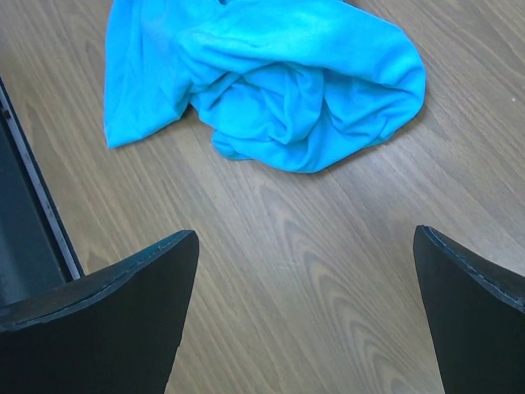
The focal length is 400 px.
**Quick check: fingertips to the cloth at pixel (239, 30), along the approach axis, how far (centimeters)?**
17.4 cm

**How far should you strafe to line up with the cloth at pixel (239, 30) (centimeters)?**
4.8 cm left

